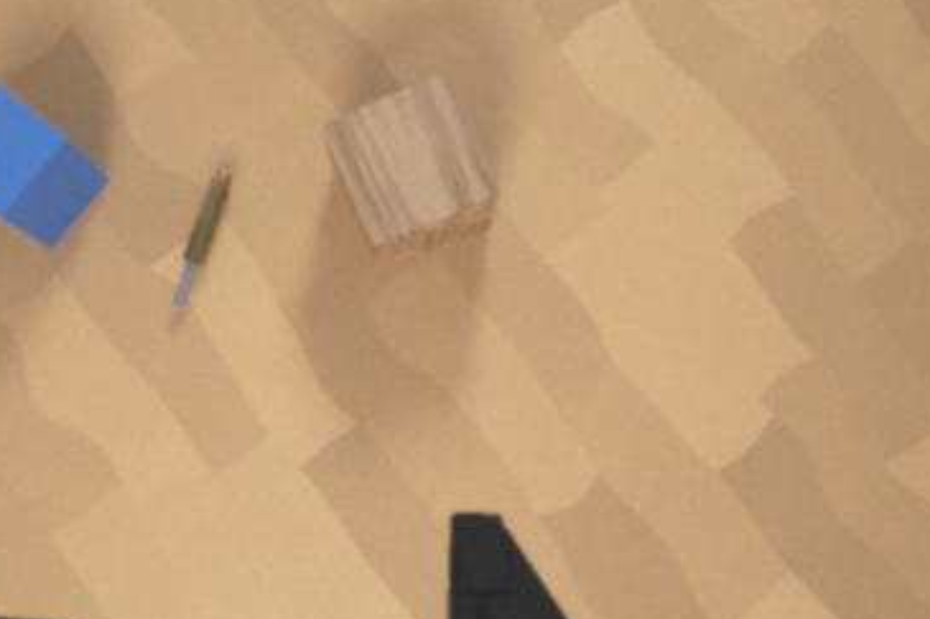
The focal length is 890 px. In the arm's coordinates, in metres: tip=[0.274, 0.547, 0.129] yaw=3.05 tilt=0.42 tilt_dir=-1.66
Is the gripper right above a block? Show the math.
Block: pixel (19, 166)
Spot straight below the gripper: (336, 510)
Offset right in the image ≈ -0.103 m
Offset up in the image ≈ 0.110 m
Image right, in the arm's axes = (cos(yaw), sin(yaw)) = (cos(3.05), sin(3.05)) = (-0.996, 0.091)
Image up, in the arm's axes = (-sin(yaw), cos(yaw)) = (-0.091, -0.996)
Move = offset right × image right + offset up × image up = -0.103 × (-0.996, 0.091) + 0.110 × (-0.091, -0.996) = (0.093, -0.119) m
Goal = tip + move = (0.274, 0.547) + (0.093, -0.119) = (0.367, 0.428) m
Distance to move = √(0.093² + (-0.119)²) = 0.151 m
Lined up (within 0.02 m)? 0.151 ≥ 0.02, so no
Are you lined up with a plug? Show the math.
Plug: pixel (205, 233)
Spot straight below the gripper: (336, 510)
Offset right in the image ≈ -0.049 m
Offset up in the image ≈ 0.098 m
Image right, in the arm's axes = (cos(yaw), sin(yaw)) = (cos(3.05), sin(3.05)) = (-0.996, 0.091)
Image up, in the arm's axes = (-sin(yaw), cos(yaw)) = (-0.091, -0.996)
Move = offset right × image right + offset up × image up = -0.049 × (-0.996, 0.091) + 0.098 × (-0.091, -0.996) = (0.040, -0.102) m
Goal = tip + move = (0.274, 0.547) + (0.040, -0.102) = (0.314, 0.445) m
Distance to move = √(0.040² + (-0.102)²) = 0.110 m
Lined up (within 0.02 m)? 0.110 ≥ 0.02, so no
